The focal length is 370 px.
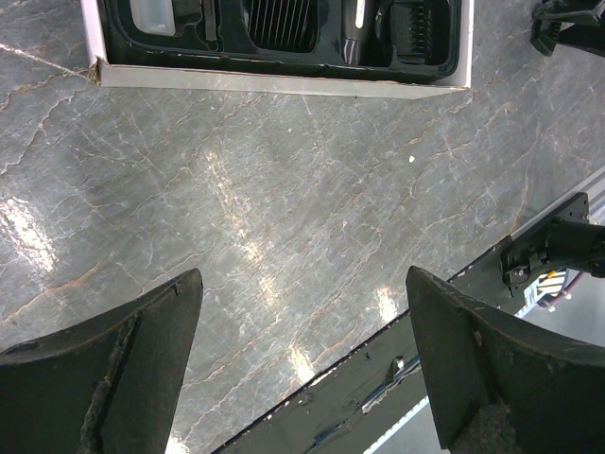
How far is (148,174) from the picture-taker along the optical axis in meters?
0.248

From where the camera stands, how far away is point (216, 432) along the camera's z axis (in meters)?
0.305

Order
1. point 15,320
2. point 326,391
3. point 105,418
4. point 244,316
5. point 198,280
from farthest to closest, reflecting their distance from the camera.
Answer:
point 326,391
point 244,316
point 15,320
point 198,280
point 105,418

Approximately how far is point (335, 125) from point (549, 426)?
0.280m

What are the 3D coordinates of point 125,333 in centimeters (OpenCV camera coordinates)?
(-4.3, 2.5, 8.6)

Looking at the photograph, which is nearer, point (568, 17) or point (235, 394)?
point (235, 394)

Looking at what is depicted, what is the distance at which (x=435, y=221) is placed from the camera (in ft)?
1.298

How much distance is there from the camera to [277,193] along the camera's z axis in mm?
298

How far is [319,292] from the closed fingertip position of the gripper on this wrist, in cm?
18.9

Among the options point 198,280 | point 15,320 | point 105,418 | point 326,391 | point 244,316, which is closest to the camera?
point 105,418

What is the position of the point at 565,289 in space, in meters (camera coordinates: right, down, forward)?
(0.384, 0.092, 0.546)

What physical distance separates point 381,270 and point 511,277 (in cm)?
21.6

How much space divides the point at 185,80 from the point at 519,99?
0.395m

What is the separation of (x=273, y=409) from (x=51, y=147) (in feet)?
0.879

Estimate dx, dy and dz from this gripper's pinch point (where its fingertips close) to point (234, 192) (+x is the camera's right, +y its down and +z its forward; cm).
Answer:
(-5.3, -4.6, 13.1)

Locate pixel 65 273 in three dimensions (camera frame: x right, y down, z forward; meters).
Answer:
(-0.154, 0.029, 0.233)

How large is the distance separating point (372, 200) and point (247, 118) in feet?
0.460

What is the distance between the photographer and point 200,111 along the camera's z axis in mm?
259

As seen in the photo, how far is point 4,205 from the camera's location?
21.2 centimetres

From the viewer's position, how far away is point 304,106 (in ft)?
0.977

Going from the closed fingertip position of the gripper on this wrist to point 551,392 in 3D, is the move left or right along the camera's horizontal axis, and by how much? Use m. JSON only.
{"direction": "right", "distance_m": 0.042}

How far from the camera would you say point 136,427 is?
0.300ft

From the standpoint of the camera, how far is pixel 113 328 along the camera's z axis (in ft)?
0.279

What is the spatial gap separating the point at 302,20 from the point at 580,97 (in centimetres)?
47.0

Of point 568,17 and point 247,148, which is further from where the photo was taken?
point 568,17

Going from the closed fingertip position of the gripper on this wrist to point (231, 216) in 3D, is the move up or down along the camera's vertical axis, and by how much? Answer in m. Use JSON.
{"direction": "up", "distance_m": 0.028}

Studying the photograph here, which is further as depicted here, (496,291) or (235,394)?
(496,291)
